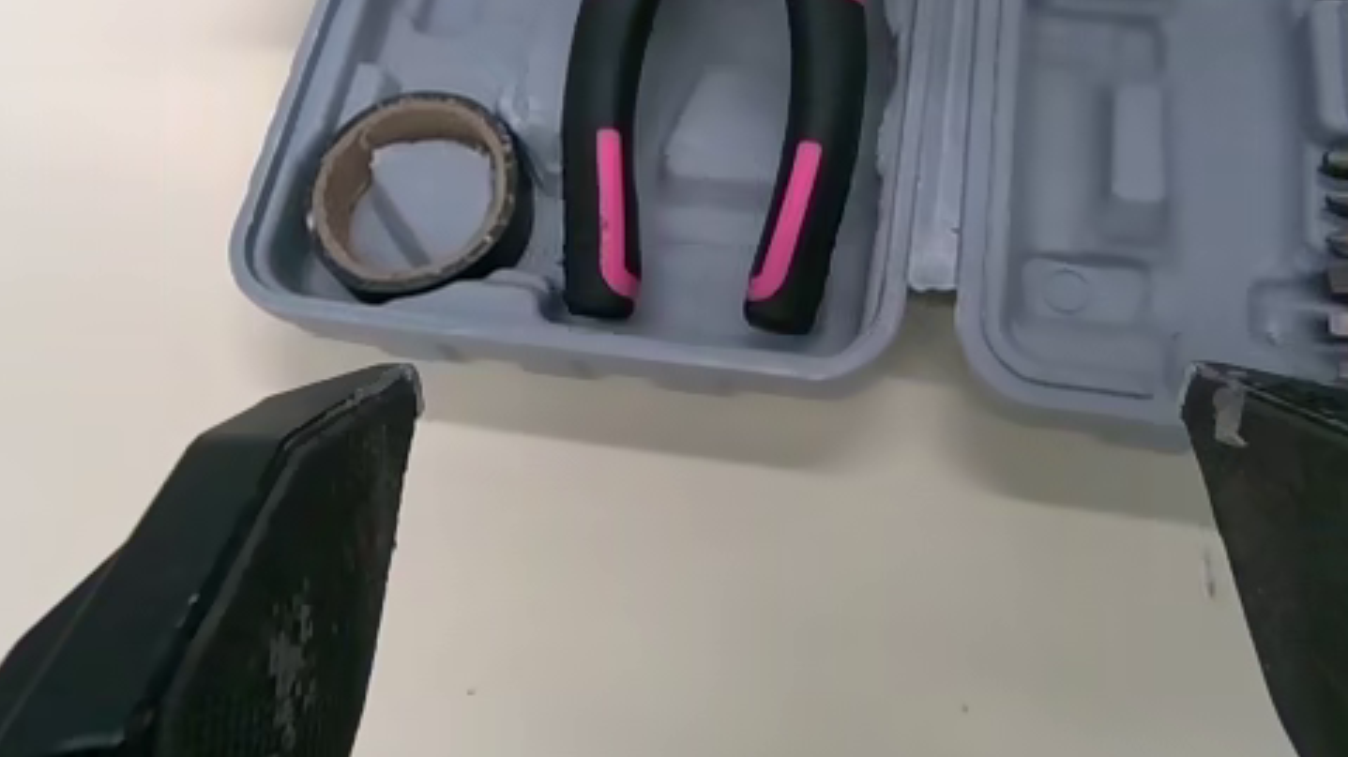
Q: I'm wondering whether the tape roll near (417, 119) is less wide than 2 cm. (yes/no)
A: no
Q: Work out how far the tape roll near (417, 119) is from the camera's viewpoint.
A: 21.1 cm
